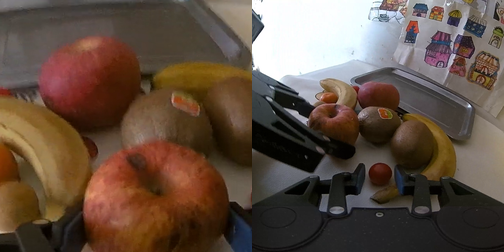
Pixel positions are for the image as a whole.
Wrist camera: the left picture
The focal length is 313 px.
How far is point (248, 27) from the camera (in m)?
0.405
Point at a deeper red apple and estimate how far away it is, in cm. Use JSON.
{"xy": [91, 80], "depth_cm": 18.7}
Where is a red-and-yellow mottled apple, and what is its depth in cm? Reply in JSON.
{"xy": [156, 211], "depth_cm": 11.4}
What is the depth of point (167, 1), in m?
0.422
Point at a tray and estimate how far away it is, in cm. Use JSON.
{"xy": [21, 37], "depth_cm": 31.2}
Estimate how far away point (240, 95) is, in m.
0.200
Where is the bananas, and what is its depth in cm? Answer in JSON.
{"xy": [0, 130], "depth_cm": 17.4}
